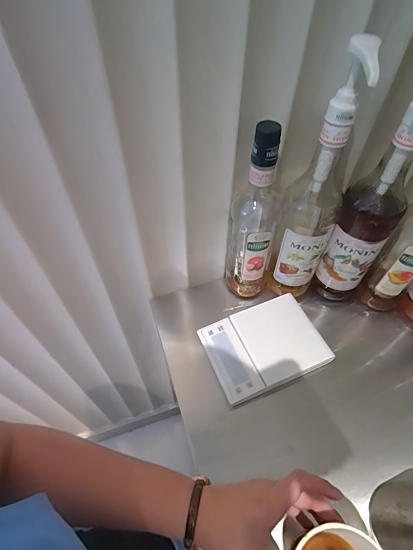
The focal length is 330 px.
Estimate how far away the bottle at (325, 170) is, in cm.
45.7
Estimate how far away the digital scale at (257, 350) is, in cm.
52.0
